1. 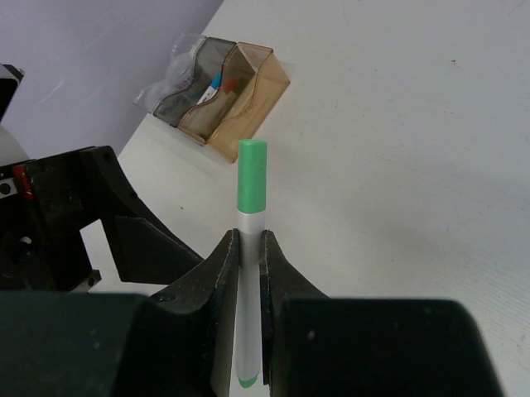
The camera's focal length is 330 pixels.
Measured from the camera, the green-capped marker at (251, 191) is 136 mm away.
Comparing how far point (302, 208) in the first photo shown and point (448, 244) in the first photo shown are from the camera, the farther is point (302, 208) in the first photo shown.
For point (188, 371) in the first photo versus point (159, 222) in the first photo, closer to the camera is point (188, 371) in the first photo.
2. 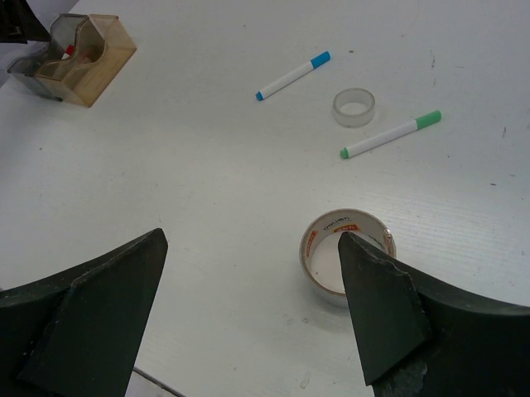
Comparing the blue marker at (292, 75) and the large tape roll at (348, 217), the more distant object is the blue marker.
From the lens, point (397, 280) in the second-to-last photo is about 312 mm away.
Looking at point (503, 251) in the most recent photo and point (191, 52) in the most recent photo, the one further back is point (191, 52) in the most recent photo.
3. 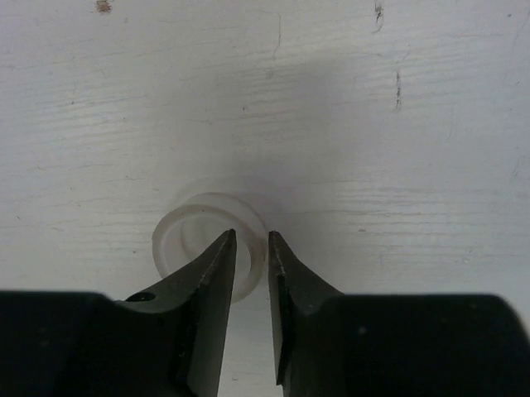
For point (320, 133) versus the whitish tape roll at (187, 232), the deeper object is the whitish tape roll at (187, 232).
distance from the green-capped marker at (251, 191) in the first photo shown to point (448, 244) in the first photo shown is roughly 248 mm
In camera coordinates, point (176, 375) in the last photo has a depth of 70 mm.
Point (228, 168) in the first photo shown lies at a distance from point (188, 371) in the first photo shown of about 438 mm.
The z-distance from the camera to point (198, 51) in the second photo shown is 562 mm.
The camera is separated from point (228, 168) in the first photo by 487 mm.
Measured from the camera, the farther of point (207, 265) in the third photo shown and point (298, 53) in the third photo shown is point (298, 53) in the third photo shown.
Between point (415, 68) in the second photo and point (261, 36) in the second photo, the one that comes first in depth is point (415, 68) in the second photo.
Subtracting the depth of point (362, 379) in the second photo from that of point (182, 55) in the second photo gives 292 mm.
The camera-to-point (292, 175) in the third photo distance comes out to 145 mm.
